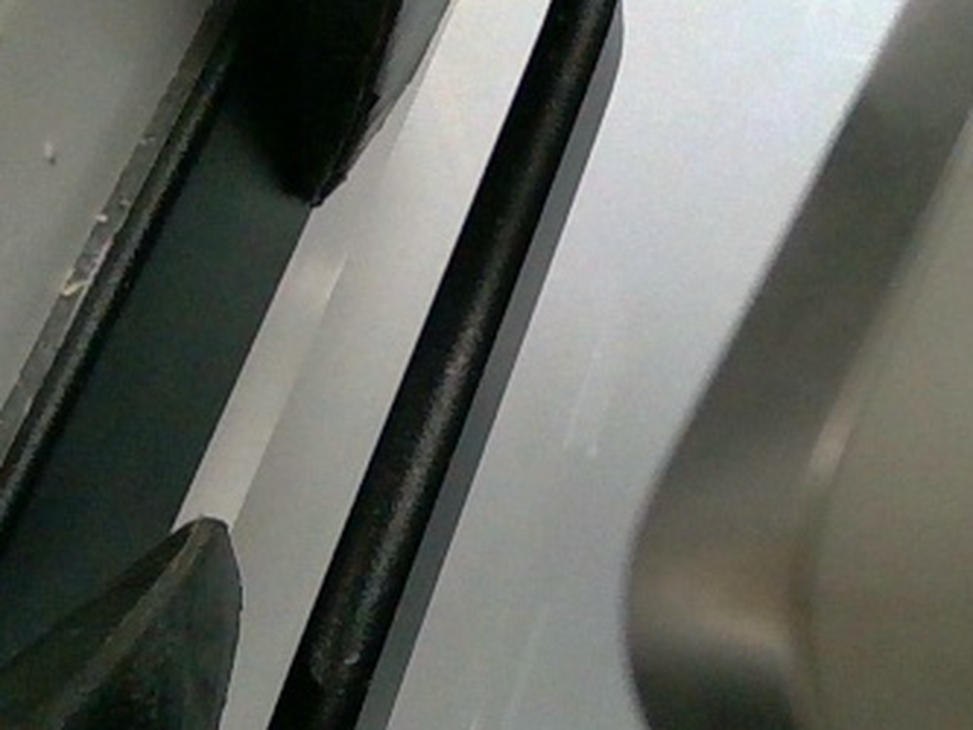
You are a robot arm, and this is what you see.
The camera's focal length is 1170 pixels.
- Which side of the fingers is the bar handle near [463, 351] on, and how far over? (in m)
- 0.019m to the left.
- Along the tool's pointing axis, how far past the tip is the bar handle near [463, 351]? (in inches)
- Around 0.3in.
